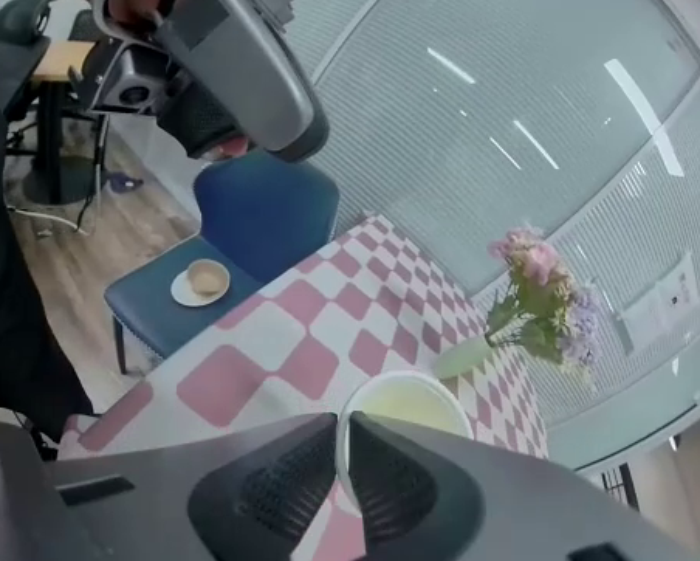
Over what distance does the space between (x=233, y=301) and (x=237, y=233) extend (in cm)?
22.2

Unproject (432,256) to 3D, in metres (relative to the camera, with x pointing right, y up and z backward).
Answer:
(0.359, 0.106, -0.993)

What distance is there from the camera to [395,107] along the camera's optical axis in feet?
2.642

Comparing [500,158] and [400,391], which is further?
[500,158]

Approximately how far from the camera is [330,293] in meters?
0.426

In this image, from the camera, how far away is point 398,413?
0.129m

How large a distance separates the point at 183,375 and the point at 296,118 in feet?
0.803

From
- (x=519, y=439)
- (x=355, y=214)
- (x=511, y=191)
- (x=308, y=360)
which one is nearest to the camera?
(x=308, y=360)

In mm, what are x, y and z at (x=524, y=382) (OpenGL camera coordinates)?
(739, -415, -810)

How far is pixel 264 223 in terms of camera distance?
0.687 metres

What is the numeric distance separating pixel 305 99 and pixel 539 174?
1.027 m

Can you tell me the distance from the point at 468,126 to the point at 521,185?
11.59 inches

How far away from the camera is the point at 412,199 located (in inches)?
36.62

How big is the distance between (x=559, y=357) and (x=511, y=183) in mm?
748

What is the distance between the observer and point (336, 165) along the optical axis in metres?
0.973

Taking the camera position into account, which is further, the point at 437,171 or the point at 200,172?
the point at 437,171

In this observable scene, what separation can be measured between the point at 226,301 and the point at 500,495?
0.738 meters

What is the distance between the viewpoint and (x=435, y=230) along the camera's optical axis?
37.30 inches

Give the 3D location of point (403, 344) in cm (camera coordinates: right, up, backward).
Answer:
(10.9, -12.9, -45.8)

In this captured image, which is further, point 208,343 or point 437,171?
point 437,171

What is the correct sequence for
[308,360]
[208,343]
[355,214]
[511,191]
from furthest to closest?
[355,214]
[511,191]
[308,360]
[208,343]

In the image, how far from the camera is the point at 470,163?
80.0cm

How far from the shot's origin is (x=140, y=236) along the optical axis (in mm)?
1052
